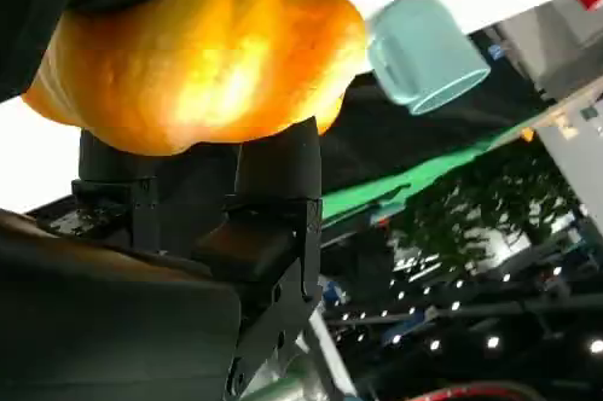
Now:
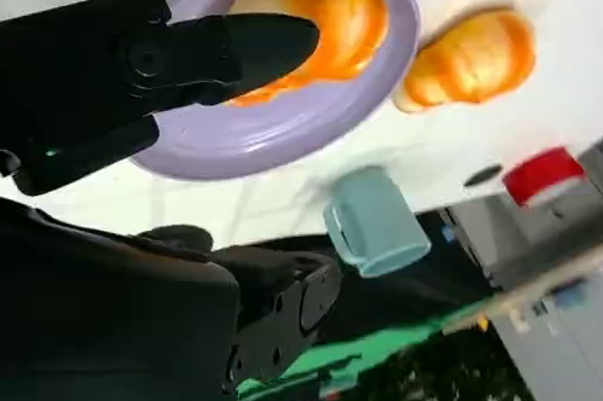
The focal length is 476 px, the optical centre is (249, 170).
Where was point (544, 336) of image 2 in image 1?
[592, 138]
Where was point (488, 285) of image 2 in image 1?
[540, 99]
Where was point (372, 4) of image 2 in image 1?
out of view
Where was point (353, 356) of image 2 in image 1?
[402, 186]
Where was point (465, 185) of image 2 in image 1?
out of view
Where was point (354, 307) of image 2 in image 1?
[401, 140]
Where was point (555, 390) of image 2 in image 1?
[600, 188]
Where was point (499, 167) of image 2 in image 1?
out of view
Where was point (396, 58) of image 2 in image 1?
out of view
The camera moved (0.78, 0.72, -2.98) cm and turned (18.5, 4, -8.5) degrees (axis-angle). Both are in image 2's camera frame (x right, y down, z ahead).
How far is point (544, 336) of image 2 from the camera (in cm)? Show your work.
Same point in image 1: (592, 138)
Lens distortion: small
With the camera's turn undone = (592, 138) rotated by (-18.5, -4, 8.5) degrees = (548, 342)
Parallax in y = 342 - 336 = 6 px, too small to triangulate
Depth ≈ 223.5 cm
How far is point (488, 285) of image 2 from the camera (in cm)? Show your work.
Same point in image 1: (540, 99)
Lens distortion: small
With the camera's turn undone = (540, 99) rotated by (-18.5, -4, 8.5) degrees = (497, 294)
Parallax in x = 497 - 488 = 9 px, too small to triangulate
Depth ≈ 112.0 cm
